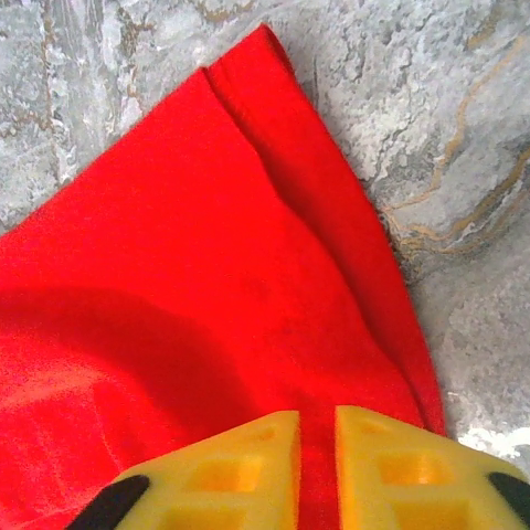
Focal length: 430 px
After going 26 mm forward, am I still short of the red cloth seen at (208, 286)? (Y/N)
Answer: Y
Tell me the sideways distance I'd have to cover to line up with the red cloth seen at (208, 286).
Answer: 3.0 cm left
